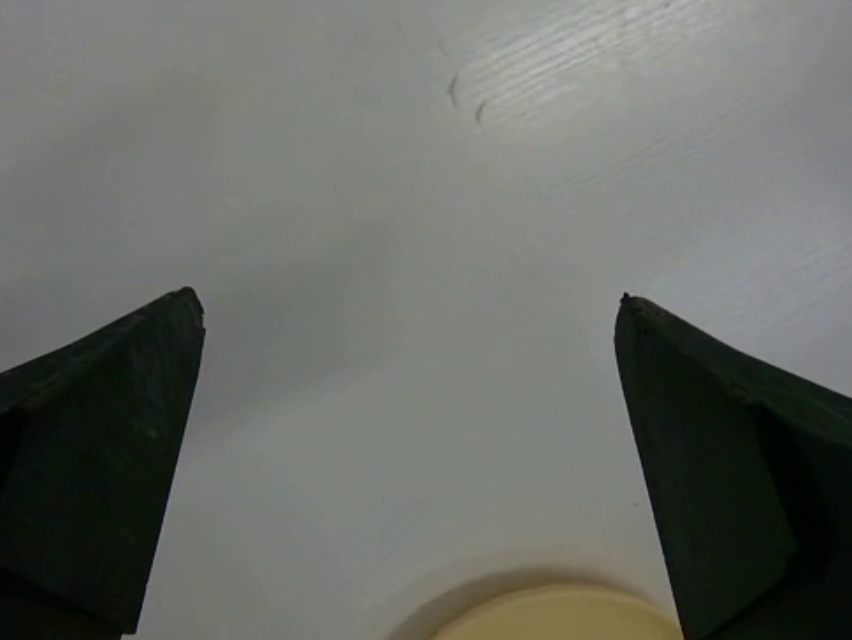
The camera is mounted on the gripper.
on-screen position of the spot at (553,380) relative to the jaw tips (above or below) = below
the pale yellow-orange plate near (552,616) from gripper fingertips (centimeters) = 29.8
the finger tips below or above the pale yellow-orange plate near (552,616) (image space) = above
